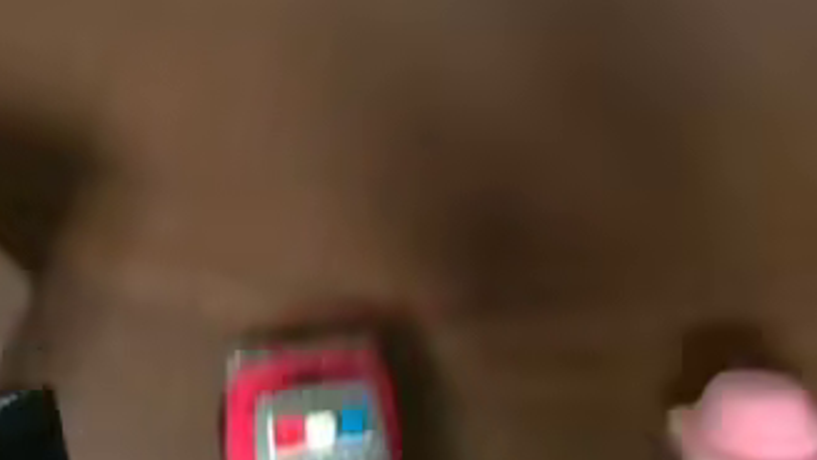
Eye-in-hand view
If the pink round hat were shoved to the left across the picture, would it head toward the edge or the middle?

The middle.

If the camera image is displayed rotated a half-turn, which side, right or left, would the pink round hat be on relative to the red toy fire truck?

Left.

